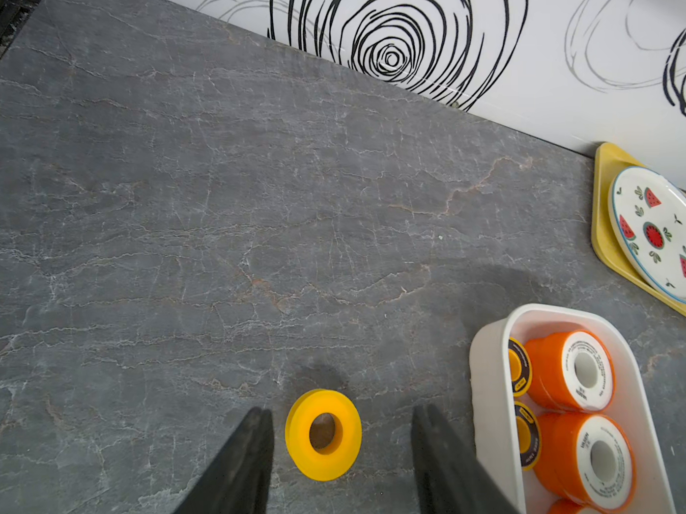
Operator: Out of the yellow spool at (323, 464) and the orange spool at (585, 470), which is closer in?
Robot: the yellow spool
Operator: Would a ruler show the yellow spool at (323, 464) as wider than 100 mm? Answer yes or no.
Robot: no
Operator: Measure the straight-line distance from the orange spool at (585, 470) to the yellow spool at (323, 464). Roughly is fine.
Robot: 231 mm
